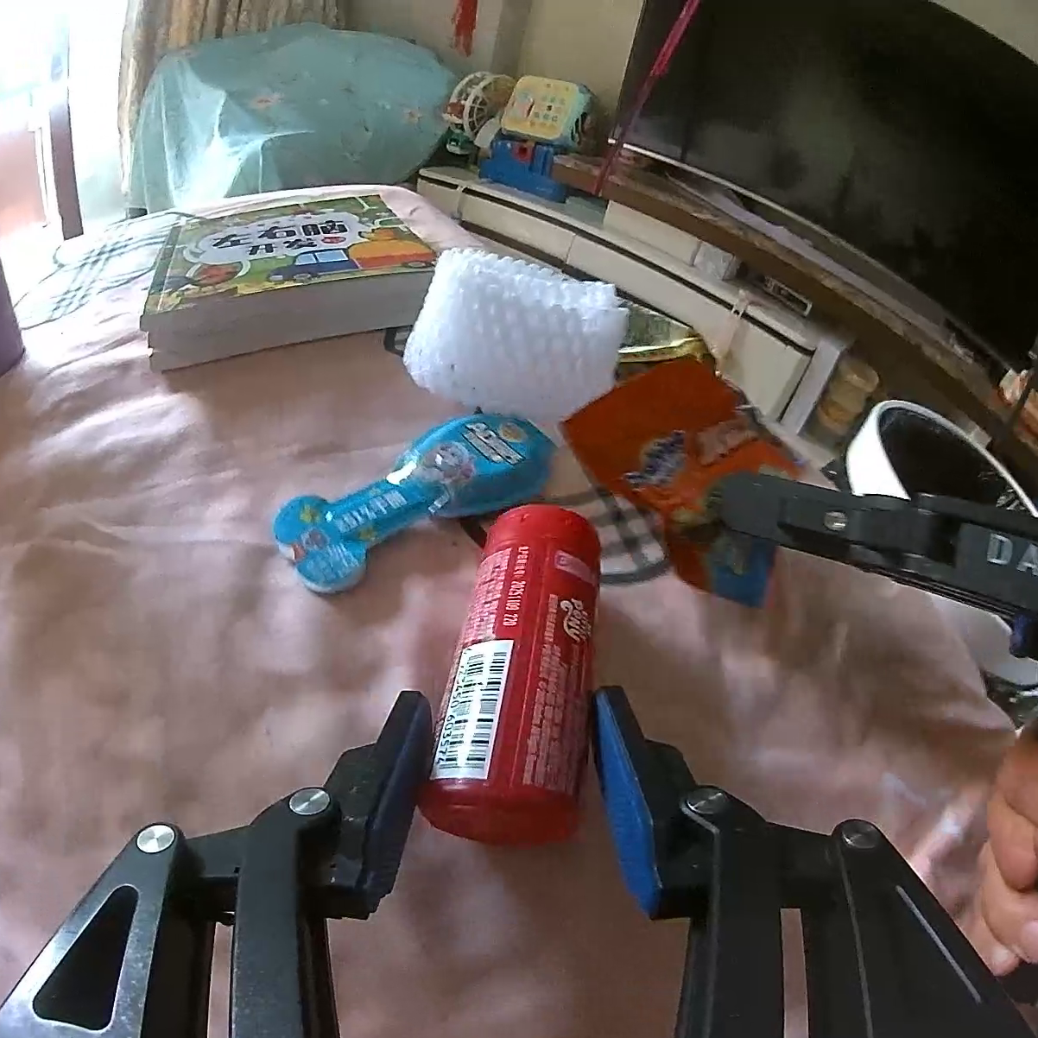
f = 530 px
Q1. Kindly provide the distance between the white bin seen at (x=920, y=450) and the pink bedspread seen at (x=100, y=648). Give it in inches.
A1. distance from the white bin seen at (x=920, y=450) to the pink bedspread seen at (x=100, y=648) is roughly 17.9 inches

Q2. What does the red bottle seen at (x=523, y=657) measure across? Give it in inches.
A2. The real-world width of the red bottle seen at (x=523, y=657) is close to 1.3 inches.

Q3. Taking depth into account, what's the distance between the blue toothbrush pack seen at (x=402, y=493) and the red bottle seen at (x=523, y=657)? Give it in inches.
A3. The red bottle seen at (x=523, y=657) lies at a distance from the blue toothbrush pack seen at (x=402, y=493) of about 3.1 inches.

